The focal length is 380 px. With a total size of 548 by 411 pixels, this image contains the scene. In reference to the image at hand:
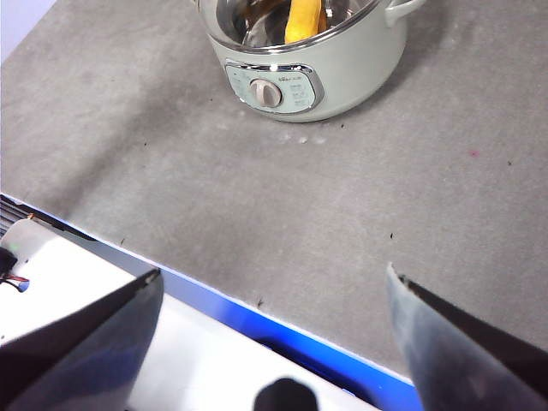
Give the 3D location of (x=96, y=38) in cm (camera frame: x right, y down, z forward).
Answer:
(-35.7, -32.2, 75.1)

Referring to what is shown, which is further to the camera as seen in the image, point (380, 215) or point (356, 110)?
point (356, 110)

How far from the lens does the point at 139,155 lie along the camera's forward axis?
0.58 metres

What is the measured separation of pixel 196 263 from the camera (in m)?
0.47

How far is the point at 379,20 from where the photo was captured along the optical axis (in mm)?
406

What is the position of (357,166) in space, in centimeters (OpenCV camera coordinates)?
(9.3, -4.6, 46.9)

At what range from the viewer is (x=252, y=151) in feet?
1.73

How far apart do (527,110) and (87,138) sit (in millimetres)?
622

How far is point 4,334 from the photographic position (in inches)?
19.92

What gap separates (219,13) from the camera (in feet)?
1.59

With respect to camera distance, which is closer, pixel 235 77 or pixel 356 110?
pixel 235 77

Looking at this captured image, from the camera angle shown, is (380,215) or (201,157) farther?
(201,157)

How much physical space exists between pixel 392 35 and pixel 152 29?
472mm

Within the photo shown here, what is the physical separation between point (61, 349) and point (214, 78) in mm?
581

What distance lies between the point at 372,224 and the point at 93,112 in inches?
19.91

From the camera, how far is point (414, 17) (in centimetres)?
54.7

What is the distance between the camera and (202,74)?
62.3 centimetres

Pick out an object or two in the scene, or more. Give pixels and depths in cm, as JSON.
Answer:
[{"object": "corn", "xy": [301, 20], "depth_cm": 50.0}]
